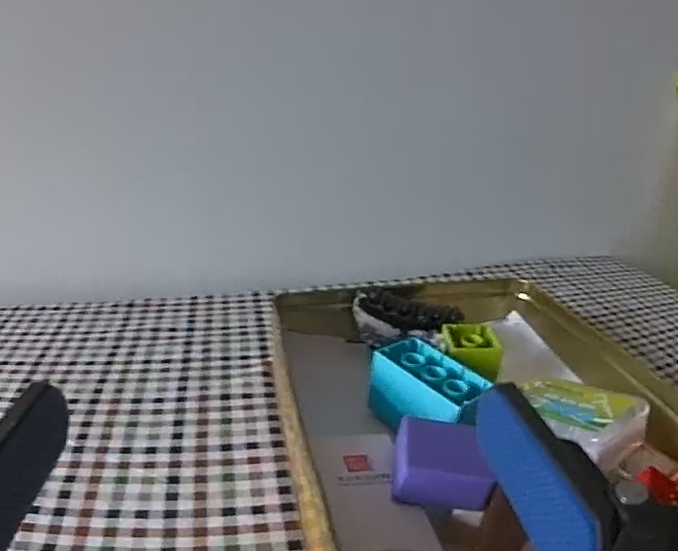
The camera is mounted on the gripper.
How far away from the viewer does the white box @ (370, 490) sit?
~18.4 centimetres
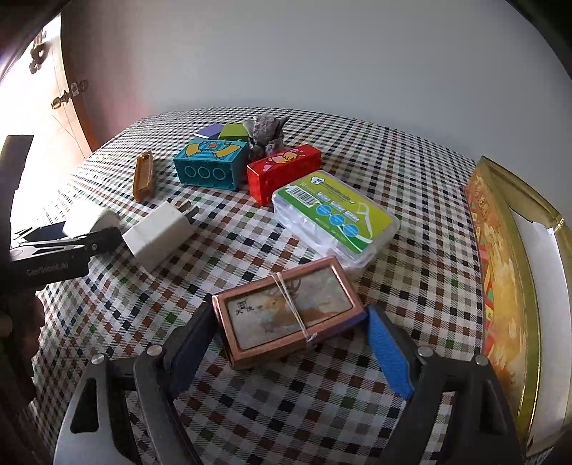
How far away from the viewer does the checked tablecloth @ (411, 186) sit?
~20.6 centimetres
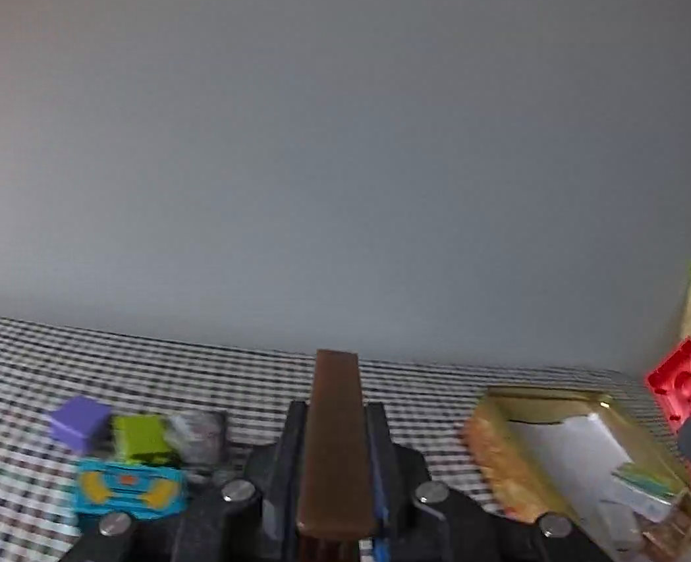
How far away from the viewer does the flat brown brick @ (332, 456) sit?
~9.2 centimetres
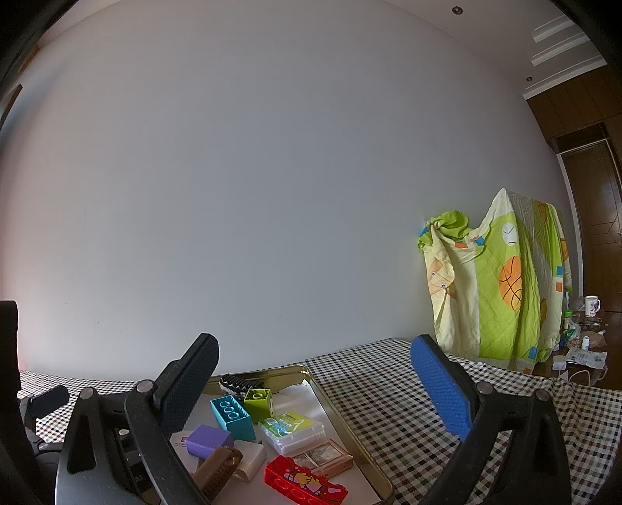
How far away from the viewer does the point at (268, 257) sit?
~51.3 centimetres
